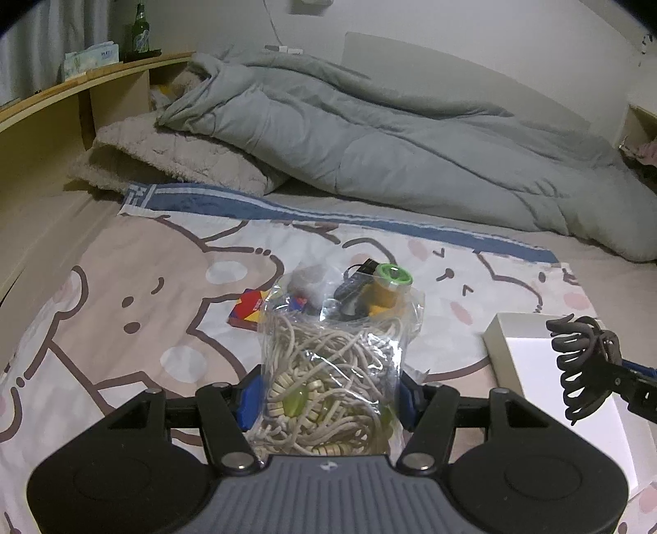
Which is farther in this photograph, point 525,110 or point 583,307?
point 525,110

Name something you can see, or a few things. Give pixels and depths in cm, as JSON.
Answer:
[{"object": "hair clip", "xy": [583, 366], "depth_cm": 16.3}]

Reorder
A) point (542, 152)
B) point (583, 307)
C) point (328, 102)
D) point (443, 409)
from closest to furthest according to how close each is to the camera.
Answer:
1. point (443, 409)
2. point (583, 307)
3. point (328, 102)
4. point (542, 152)

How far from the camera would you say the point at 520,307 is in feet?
1.57

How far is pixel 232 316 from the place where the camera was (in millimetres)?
388

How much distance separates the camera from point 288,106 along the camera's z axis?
0.59m

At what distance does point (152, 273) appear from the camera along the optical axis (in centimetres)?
41.8

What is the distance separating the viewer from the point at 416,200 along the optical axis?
65.3 centimetres

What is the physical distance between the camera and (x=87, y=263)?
1.217 feet

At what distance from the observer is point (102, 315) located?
0.34 m

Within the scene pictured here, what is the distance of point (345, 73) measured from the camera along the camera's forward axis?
720 mm

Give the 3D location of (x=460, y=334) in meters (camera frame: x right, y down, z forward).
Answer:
(0.195, 0.051, 0.421)

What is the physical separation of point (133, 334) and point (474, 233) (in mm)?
675

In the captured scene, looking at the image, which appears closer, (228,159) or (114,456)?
(114,456)

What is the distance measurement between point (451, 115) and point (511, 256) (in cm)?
58.9

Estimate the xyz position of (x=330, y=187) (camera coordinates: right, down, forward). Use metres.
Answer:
(0.005, -0.252, 0.653)

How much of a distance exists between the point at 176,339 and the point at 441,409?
35.5 cm

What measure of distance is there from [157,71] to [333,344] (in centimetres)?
124.6
